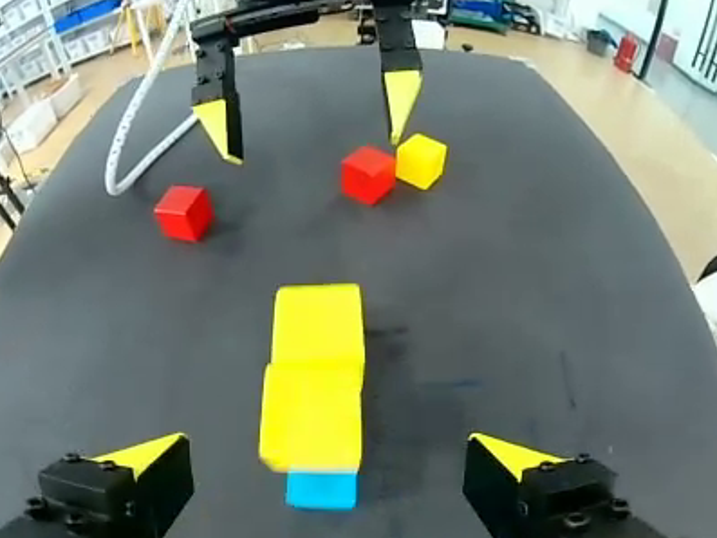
distance from camera to the yellow cubes located at 315,371: 4.6 inches
the spot at pixel 307,139 compared to the spot at pixel 190,192, nearer: the spot at pixel 190,192
distance from camera to the spot at pixel 358,157: 11.2 inches
the spot at pixel 369,231 camera distance: 10.8 inches
far object the spot at pixel 450,38 vs the spot at pixel 134,349: the spot at pixel 450,38
the spot at pixel 96,287 camera range: 9.6 inches
measured distance the spot at pixel 369,231 to the yellow cubes located at 315,371: 6.7 inches
the spot at pixel 358,157 distance from the spot at pixel 96,287: 8.9 inches
